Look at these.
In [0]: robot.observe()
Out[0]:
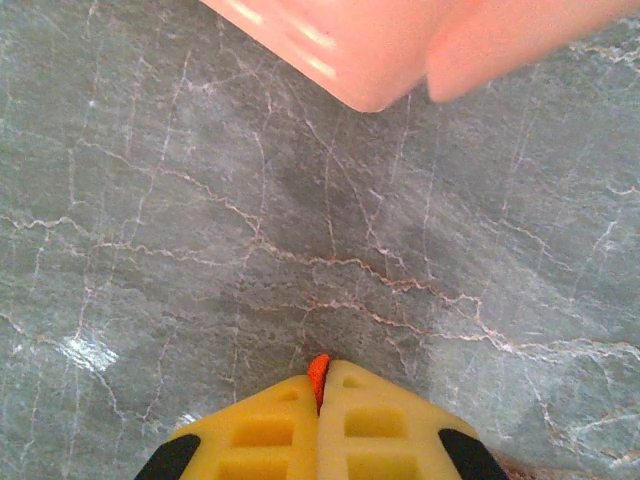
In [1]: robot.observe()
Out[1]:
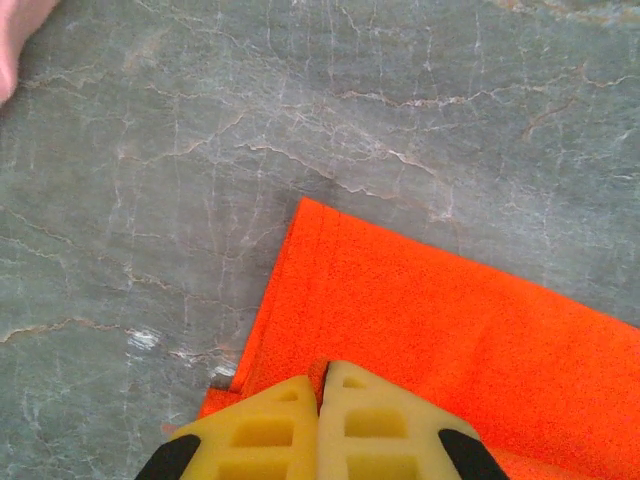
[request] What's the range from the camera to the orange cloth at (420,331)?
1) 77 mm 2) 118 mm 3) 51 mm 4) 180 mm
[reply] 4
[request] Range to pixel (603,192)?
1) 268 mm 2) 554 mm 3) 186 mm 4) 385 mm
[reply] 3
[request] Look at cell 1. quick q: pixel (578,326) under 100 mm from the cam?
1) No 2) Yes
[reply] 1
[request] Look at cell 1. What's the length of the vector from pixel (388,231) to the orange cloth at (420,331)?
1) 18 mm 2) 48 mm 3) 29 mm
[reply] 2
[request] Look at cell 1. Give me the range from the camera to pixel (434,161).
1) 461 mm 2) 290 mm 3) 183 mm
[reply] 3
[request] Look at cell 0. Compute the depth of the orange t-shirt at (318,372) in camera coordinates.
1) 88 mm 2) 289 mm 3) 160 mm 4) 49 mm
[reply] 1
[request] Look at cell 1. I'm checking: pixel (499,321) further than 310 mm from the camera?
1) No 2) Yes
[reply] 1
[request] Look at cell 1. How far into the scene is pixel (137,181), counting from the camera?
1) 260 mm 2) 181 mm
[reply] 2
